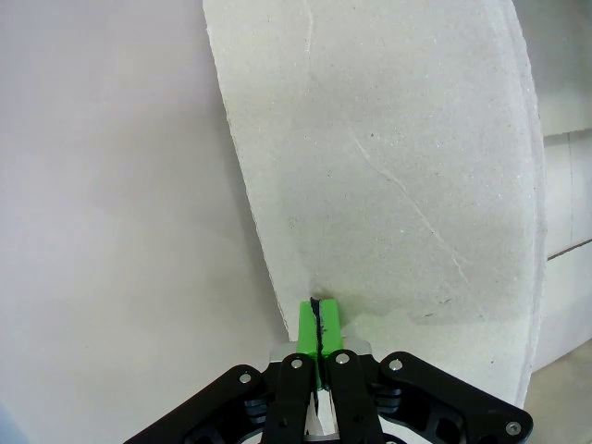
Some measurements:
Find the real distance, not the image one, between the bare table at (111, 203) and the spot at pixel (359, 104). In cm, please.
Answer:
Roughly 15.1 centimeters
depth check: the spot at pixel (528, 236) vs the bare table at (111, 203), which is farther
Answer:
The bare table at (111, 203)
I'd like to know which is nearer the camera: the spot at pixel (359, 104) or the spot at pixel (62, 367).
Answer:
The spot at pixel (359, 104)
Give me the depth of the spot at pixel (529, 402). In cm, please.
Answer:
Roughly 21.2 centimeters
Which is the closer of the two, the spot at pixel (569, 154) or the spot at pixel (145, 33)?
Answer:
The spot at pixel (145, 33)
The spot at pixel (219, 121) is how far from the camera? In cm, please.
Answer:
Roughly 17.3 centimeters
